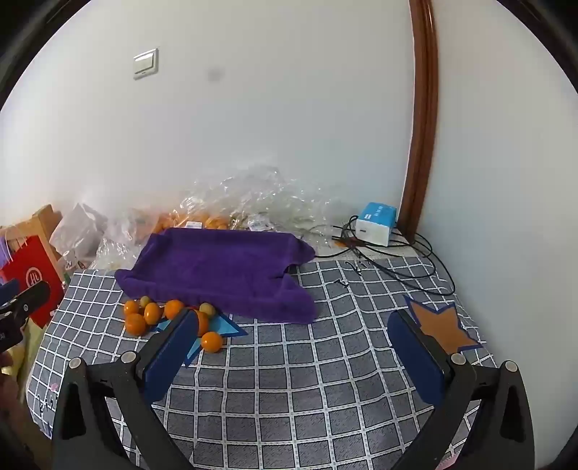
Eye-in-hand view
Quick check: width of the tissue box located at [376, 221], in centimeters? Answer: The estimated width of the tissue box located at [376, 221] is 8.7 cm.
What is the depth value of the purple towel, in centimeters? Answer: The depth of the purple towel is 44.3 cm.
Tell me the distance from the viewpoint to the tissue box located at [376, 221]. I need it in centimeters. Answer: In camera coordinates, the tissue box located at [376, 221] has a depth of 52.0 cm.
